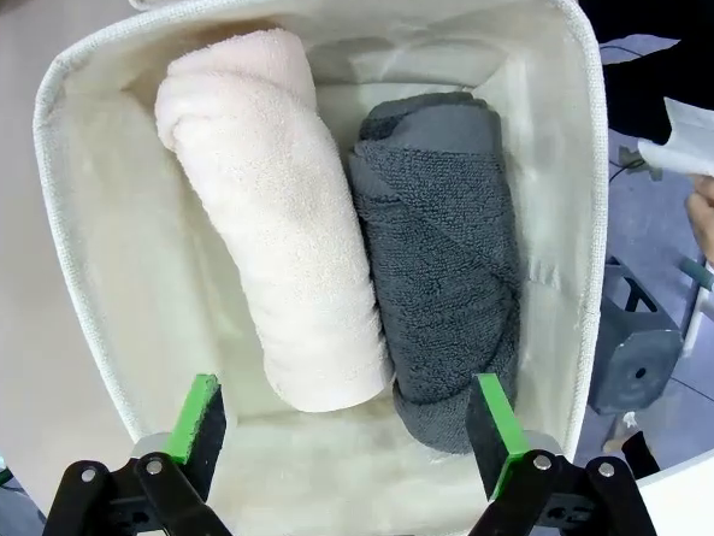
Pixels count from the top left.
Seen from the camera, point (670, 529) lies further off than the pale pink towel at (272, 213) by about twelve inches.
Looking through the camera, the dark grey towel at (440, 261) is about eight inches away.
Point (316, 367) has a depth from the camera of nine inches.
